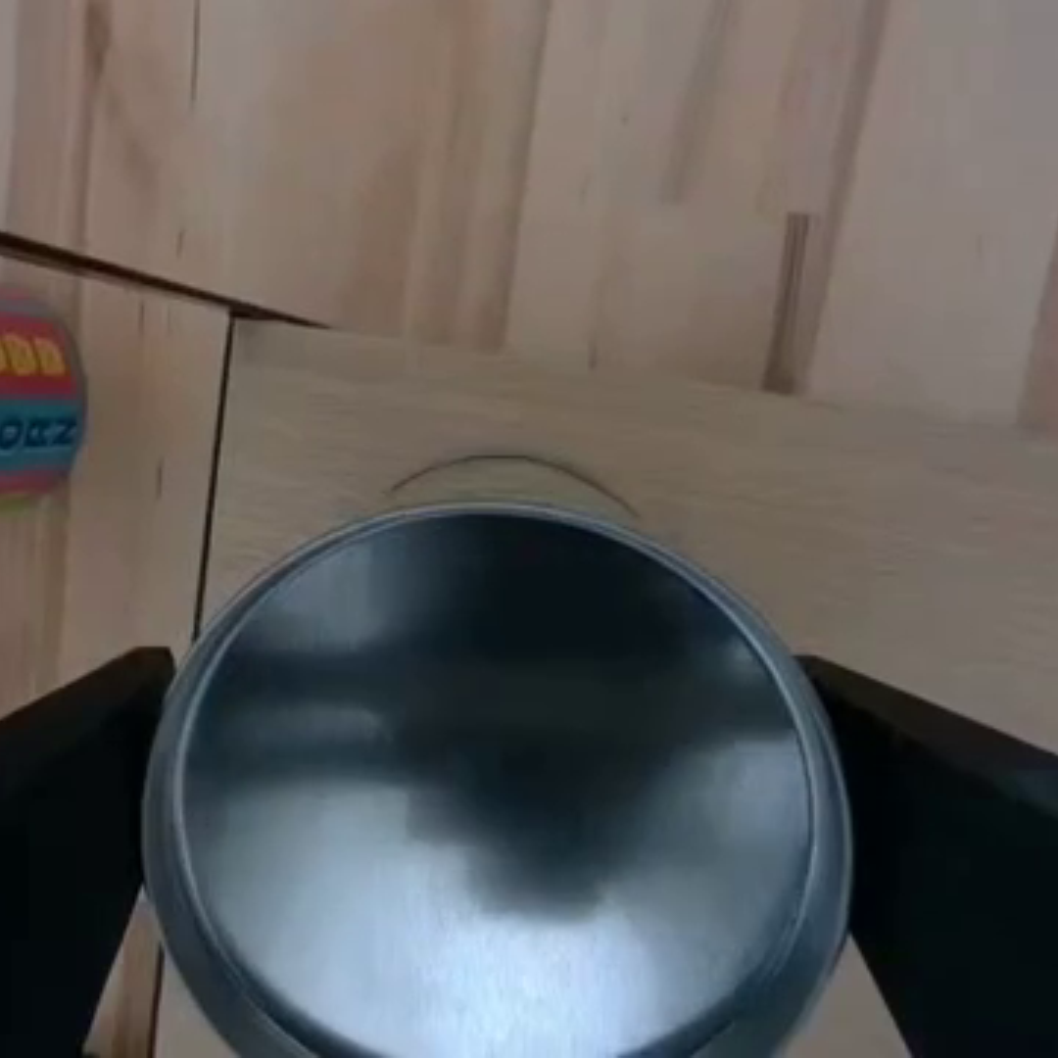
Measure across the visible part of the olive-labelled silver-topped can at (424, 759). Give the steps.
Physical size ≈ 6.3 cm
Endpoints: (154, 759), (836, 759)
Size in pixels = 836 - 154 = 682 px
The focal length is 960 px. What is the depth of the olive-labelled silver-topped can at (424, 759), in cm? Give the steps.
Depth = focal length × physical size / size in pixels = 960 × 6.3 / 682 = 8.9 cm
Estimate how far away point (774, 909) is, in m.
0.087
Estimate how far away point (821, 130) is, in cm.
20.7
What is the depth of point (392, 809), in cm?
9.0
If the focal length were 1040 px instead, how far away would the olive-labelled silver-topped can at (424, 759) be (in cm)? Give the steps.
Depth = focal length × physical size / size in pixels = 1040 × 6.3 / 682 = 9.6 cm
